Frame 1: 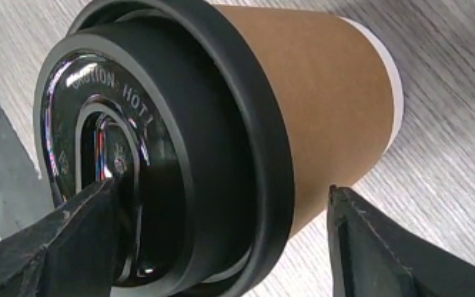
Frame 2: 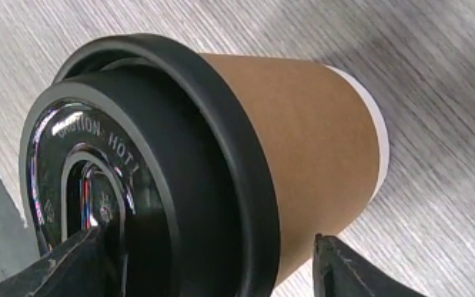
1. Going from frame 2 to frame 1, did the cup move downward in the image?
no
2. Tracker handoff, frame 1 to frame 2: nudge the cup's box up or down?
down
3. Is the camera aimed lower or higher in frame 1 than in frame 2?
lower
